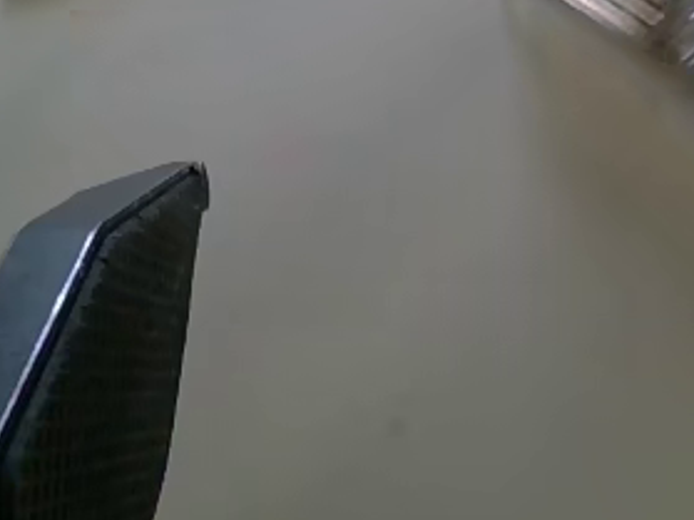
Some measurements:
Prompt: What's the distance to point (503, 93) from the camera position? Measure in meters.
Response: 0.327 meters, roughly.

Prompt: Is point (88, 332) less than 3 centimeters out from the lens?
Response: No.

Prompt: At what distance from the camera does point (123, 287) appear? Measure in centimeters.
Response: 7.6 centimeters, roughly.

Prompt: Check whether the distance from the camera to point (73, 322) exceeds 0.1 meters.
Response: No.

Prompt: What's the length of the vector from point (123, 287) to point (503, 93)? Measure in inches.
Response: It's about 10.5 inches.

